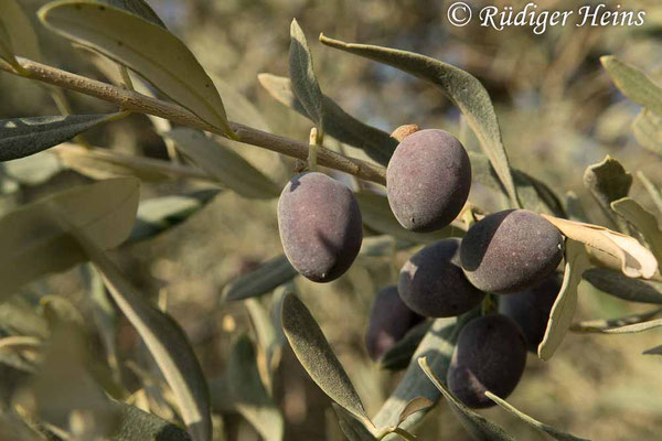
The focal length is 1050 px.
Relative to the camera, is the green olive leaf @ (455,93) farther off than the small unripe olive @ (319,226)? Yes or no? yes
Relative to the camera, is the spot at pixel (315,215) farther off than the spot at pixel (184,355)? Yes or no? no
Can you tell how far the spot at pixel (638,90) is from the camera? approx. 22.4 centimeters
